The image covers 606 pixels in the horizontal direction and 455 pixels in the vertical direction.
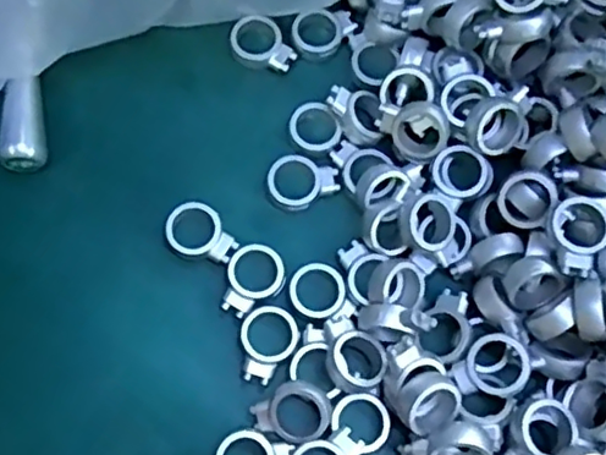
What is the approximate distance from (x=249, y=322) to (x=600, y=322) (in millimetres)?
149

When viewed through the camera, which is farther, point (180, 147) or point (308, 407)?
point (180, 147)

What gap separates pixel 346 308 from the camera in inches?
12.54

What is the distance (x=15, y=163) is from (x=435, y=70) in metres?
0.203

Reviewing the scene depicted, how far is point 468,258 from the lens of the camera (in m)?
0.324

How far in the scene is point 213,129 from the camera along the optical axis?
1.156ft

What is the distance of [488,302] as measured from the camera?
316mm

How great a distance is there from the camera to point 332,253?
13.01 inches

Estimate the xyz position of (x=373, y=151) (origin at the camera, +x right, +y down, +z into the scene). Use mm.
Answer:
(34, -37, 342)

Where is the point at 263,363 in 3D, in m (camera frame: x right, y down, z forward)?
(-0.018, 0.060, 0.310)

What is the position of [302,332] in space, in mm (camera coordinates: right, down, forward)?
(0, 47, 318)

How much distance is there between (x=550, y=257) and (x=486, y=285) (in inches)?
1.18

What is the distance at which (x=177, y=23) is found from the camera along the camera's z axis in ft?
1.168

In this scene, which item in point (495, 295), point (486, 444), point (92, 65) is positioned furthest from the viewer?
point (92, 65)

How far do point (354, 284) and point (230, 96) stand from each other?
116mm

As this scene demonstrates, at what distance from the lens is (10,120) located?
32.8 cm

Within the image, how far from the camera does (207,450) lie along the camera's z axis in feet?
0.980

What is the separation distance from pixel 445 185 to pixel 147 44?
0.535 ft

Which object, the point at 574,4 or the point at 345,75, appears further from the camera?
the point at 345,75

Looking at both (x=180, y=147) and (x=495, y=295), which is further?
(x=180, y=147)

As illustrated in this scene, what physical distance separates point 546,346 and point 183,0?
23.5cm

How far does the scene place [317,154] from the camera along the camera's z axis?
13.65 inches

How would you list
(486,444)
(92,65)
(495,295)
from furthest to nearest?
(92,65), (495,295), (486,444)
